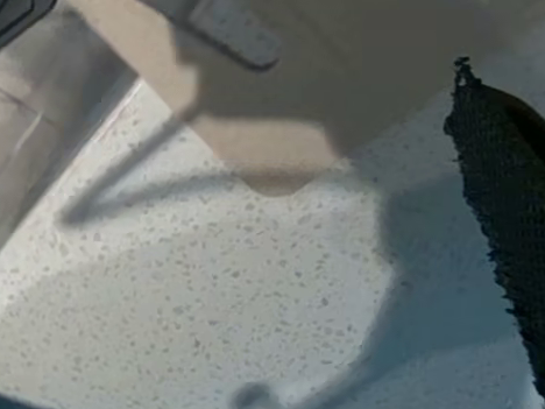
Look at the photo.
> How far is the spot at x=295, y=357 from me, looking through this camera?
37.1 cm
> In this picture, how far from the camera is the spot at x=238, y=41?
28.6 cm
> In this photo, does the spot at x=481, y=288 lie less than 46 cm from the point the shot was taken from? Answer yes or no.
yes
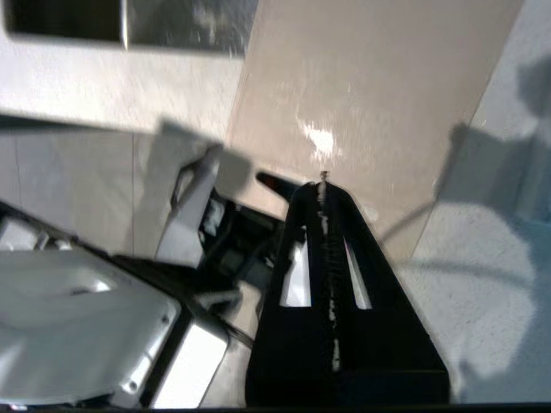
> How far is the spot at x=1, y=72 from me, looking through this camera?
56.5 cm
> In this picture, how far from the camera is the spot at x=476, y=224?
39.0 cm
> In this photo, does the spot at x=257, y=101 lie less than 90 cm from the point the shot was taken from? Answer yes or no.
yes
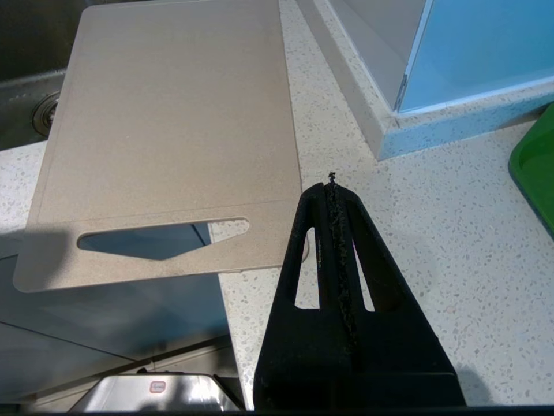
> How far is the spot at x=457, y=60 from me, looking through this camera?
28.4 cm
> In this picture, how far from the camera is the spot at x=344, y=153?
35.6 cm
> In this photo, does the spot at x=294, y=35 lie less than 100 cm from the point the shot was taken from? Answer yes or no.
yes
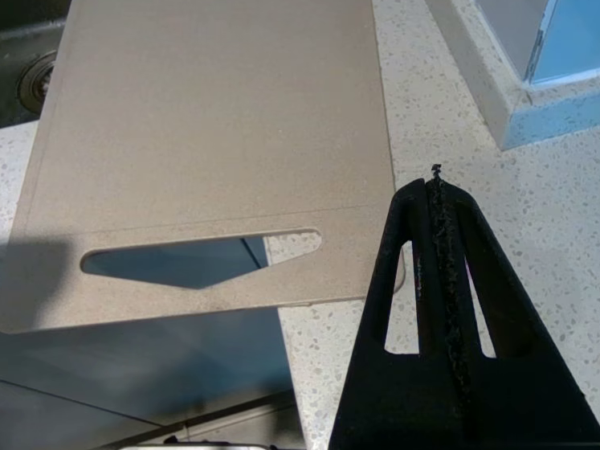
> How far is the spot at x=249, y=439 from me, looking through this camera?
113.2 cm
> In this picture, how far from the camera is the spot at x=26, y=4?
79.1 cm
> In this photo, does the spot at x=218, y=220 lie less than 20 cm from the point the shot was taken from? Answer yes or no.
no
